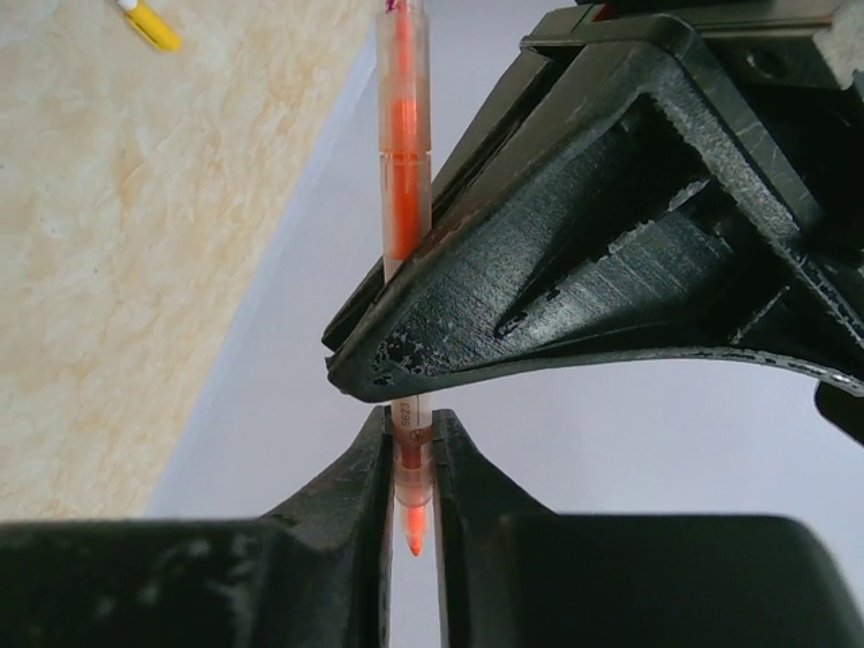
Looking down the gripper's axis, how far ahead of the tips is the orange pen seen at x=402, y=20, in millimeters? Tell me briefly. 15 mm from the fingertips.
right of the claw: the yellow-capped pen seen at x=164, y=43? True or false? false
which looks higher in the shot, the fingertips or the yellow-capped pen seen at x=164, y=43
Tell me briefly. The yellow-capped pen seen at x=164, y=43 is higher in the shot.
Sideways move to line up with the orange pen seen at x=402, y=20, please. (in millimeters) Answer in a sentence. It comes to 1 mm to the left.
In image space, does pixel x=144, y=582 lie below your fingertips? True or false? True.
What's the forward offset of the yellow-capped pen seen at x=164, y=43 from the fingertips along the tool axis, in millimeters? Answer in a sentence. It's 262 mm.
